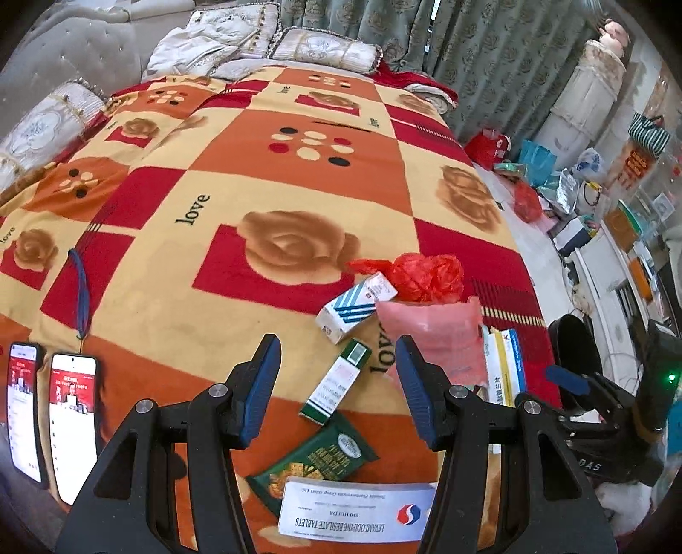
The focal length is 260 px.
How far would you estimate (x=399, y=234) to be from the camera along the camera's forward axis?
0.33 metres

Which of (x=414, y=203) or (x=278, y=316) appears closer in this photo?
(x=278, y=316)

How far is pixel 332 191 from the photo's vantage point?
34.3 centimetres

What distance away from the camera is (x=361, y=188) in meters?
0.36

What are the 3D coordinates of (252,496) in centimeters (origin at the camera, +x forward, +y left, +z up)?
(13.9, 6.4, -16.3)

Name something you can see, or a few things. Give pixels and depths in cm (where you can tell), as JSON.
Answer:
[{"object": "white tablet carton", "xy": [358, 509]}, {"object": "crumpled red plastic bag", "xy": [420, 277], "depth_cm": 23.4}, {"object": "blue-striped white box", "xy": [353, 308], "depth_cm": 21.6}, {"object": "slim green-and-white box", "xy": [335, 381], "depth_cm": 18.6}, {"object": "green snack packet", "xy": [315, 460], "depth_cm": 15.8}, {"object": "pink bag", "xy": [431, 336], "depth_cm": 17.3}]

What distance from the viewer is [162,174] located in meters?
0.30

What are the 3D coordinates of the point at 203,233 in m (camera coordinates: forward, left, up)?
(0.262, 0.148, 0.051)

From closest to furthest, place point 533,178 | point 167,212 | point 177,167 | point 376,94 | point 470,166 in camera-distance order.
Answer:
point 167,212
point 177,167
point 470,166
point 376,94
point 533,178

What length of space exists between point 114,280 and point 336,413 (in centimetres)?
25.7

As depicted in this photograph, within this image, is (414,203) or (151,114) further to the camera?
(151,114)

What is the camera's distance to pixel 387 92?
739 mm

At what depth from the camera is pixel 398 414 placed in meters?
0.20

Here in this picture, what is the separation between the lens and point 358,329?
24.0 cm

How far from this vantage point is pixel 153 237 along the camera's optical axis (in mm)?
243

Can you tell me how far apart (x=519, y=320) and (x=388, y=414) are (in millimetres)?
237

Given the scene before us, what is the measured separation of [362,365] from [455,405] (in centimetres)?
13.2

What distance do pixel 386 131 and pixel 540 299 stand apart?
1206 millimetres
